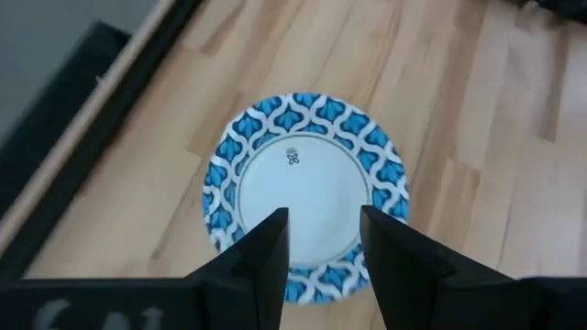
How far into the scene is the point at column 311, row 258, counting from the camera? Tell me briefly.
27.8 cm or so.
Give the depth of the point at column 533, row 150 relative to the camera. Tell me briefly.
Its depth is about 37.7 cm.
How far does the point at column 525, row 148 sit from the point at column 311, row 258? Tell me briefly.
Close to 31.5 cm.
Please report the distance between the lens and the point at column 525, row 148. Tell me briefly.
I'd estimate 37.7 cm.
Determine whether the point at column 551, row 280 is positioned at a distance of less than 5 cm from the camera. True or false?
True
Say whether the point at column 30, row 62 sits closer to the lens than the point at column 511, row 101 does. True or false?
False
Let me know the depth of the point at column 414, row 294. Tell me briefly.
Approximately 6.7 cm.
